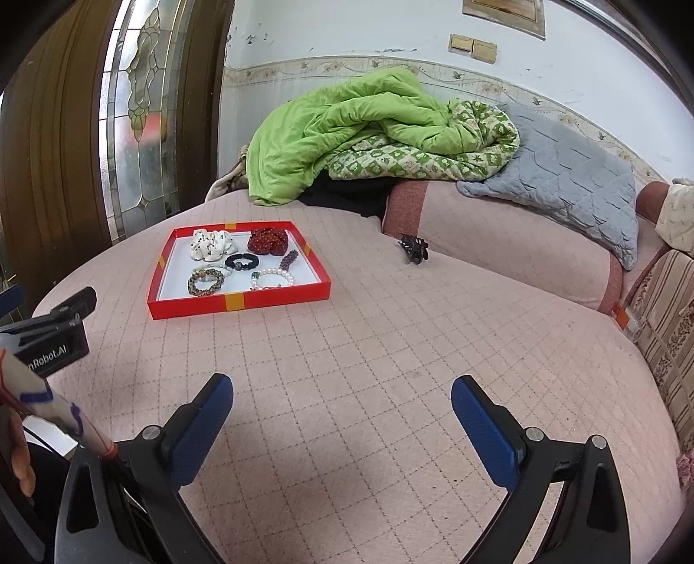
The camera's distance to the red scrunchie at <268, 240> comes out to 459 mm.
The camera's distance to the green quilt at <369, 126> comes out to 686 mm.
The camera's distance to the white spotted scrunchie at <211, 245> comes out to 410 mm.
The camera's distance to pixel <526, 270> comes out to 591 mm.
The camera's distance to pixel <317, 458> comes out to 198 mm.
The camera's distance to pixel <195, 157> comes out to 919 mm.
With pixel <165, 431> set to zero depth, pixel <361, 414> sits at 181 mm.
